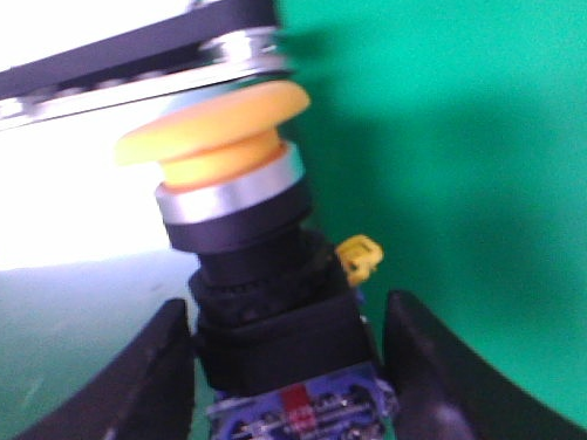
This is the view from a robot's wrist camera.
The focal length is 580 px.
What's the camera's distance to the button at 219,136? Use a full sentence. The depth of the button at 219,136 is 3.6 inches.
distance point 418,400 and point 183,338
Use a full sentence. The straight-line distance between point 418,400 and point 183,338 is 1.8 inches.
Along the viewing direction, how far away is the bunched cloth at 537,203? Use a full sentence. I can't spot any bunched cloth.
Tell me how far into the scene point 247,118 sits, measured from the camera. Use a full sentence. Measured from the camera, point 247,118 is 3.7 inches away.
